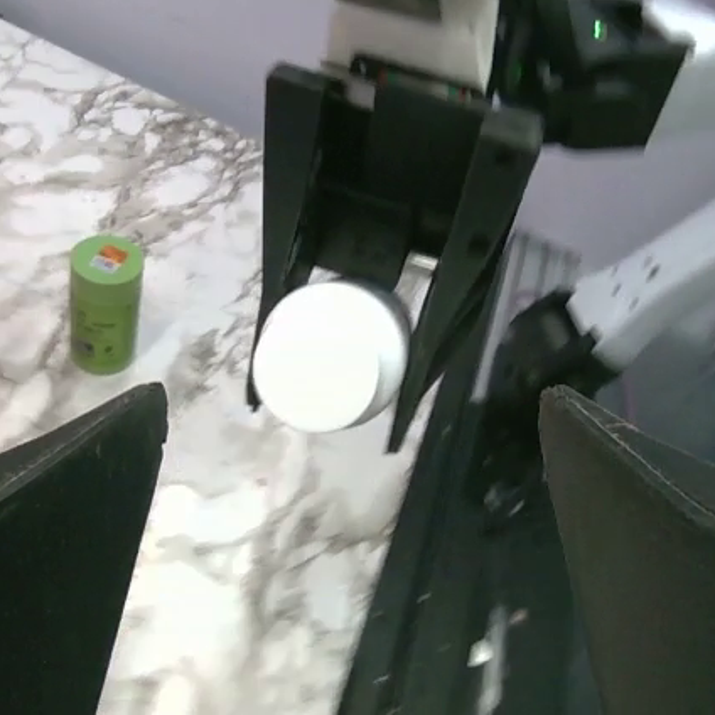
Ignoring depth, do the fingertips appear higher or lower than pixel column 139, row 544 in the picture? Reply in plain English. The fingertips are higher in the picture.
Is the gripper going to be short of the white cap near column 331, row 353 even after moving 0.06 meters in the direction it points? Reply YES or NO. NO
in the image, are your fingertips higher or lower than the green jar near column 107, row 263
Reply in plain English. In the image, the fingertips appear lower than the green jar near column 107, row 263.
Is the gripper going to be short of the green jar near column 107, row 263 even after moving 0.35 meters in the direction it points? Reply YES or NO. NO
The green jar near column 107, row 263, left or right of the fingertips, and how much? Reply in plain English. Measured sideways from the fingers, the position of the green jar near column 107, row 263 is 185 millimeters left.
